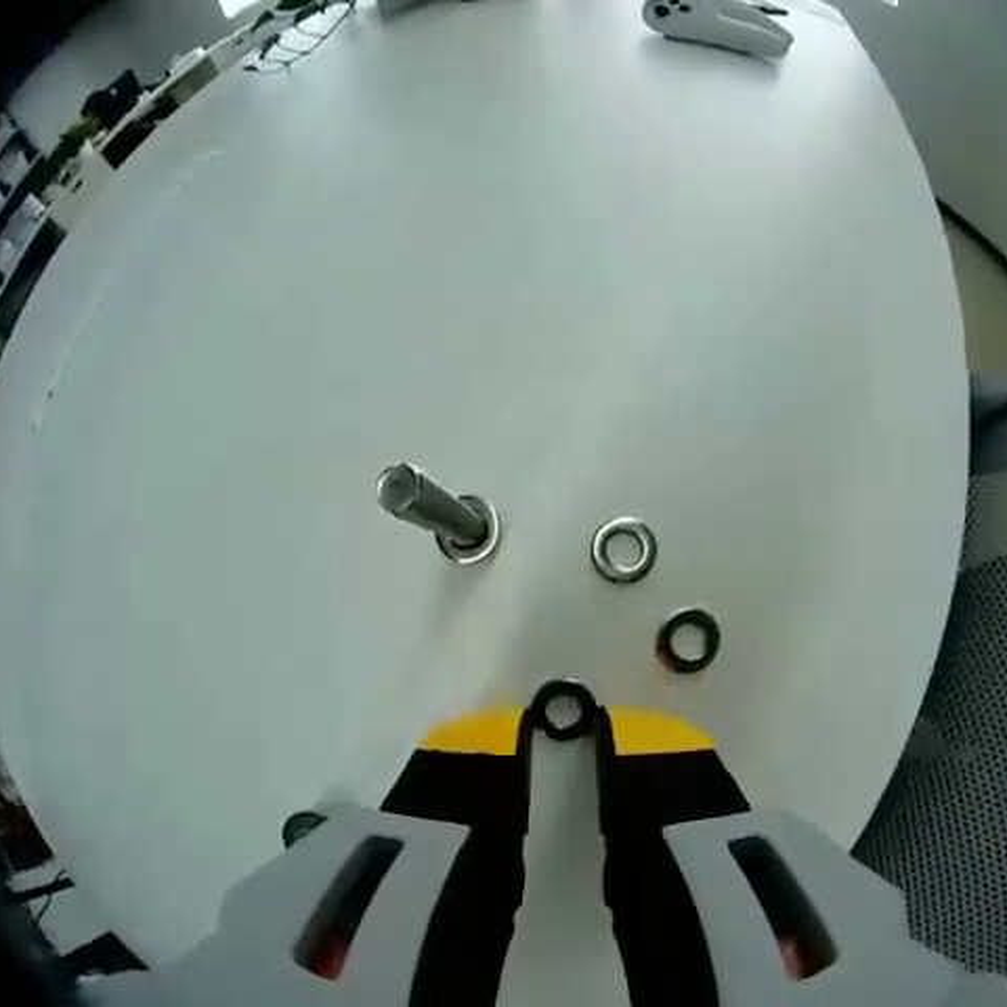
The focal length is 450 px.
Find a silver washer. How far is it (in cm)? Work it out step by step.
Pixel: (624, 550)
Endpoints: (590, 549), (657, 549)
Size in pixels = 657 - 590 = 67 px
True size ~ 2.0 cm
Distance = focal length * true size / size in pixels = 450 * 2.0 / 67 = 13.4 cm
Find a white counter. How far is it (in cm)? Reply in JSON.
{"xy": [487, 252], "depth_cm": 15.6}
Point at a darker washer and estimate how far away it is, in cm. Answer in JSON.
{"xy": [687, 640], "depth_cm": 12.7}
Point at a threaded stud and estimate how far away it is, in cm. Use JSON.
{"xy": [429, 508], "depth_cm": 8.7}
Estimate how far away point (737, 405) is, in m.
0.14
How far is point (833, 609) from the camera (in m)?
0.13
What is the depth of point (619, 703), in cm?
12.4
